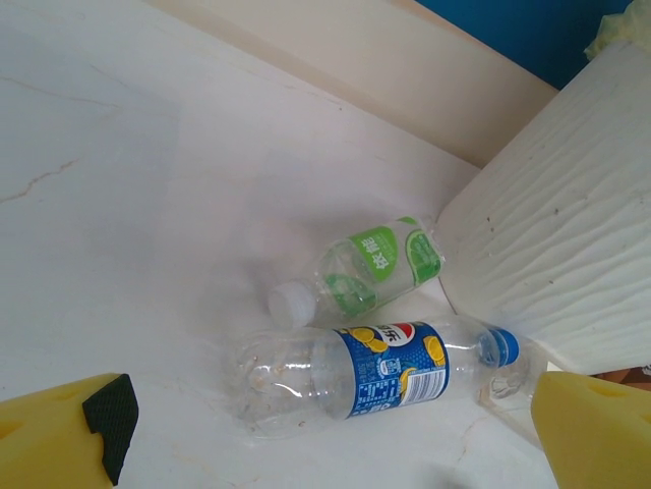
Distance between end-effector fingertips and the blue-labelled bottle located at 387,373 in inches? Just the number. 6.4
Question for the scene: gripper goes 4 inches ahead in its facing direction — is the green-labelled bottle located at 382,265 still beyond it? Yes.
how much left or right till im lined up with the green-labelled bottle located at 382,265
Use inches. right 1.5
State the distance between the gripper fingertips and the bin located at 549,224. Use inches. Just the number. 10.0
